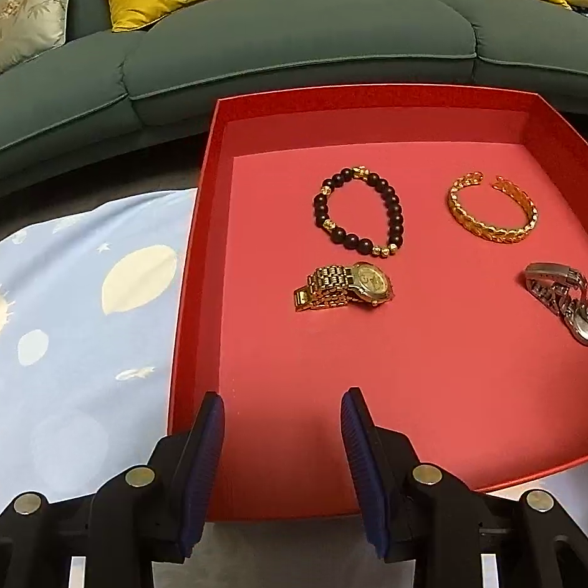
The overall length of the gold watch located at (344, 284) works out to 4.6 centimeters.
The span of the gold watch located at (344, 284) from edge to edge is 1.9 centimeters.
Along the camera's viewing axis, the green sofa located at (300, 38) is 57.6 centimeters out.
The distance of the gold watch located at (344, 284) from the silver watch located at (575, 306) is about 12.5 centimeters.
